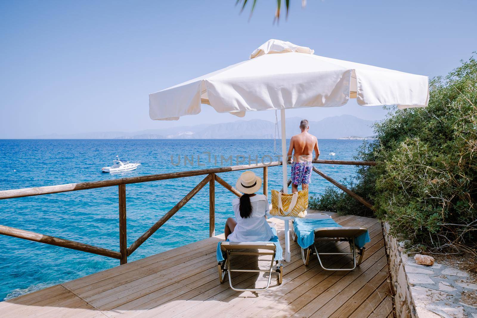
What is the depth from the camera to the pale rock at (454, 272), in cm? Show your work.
Edges: (441, 271), (468, 274)
Physical size across the view ≈ 18.8 cm
Size in pixels = sqrt((468 - 441)^2 + (274 - 271)^2) = 27 px
Focal length ≈ 270 px
Depth = focal length * physical size / size in pixels = 270 * 18.8 / 27 = 188.0 cm
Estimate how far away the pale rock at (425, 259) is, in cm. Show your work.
Edges: (414, 258), (434, 261)
Physical size across the view ≈ 14.9 cm
Size in pixels = sqrt((434 - 414)^2 + (261 - 258)^2) = 20 px
Depth = focal length * physical size / size in pixels = 270 * 14.9 / 20 = 201.2 cm
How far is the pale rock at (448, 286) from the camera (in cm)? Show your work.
Edges: (438, 285), (456, 288)
Physical size across the view ≈ 11.5 cm
Size in pixels = sqrt((456 - 438)^2 + (288 - 285)^2) = 18 px
Depth = focal length * physical size / size in pixels = 270 * 11.5 / 18 = 172.5 cm
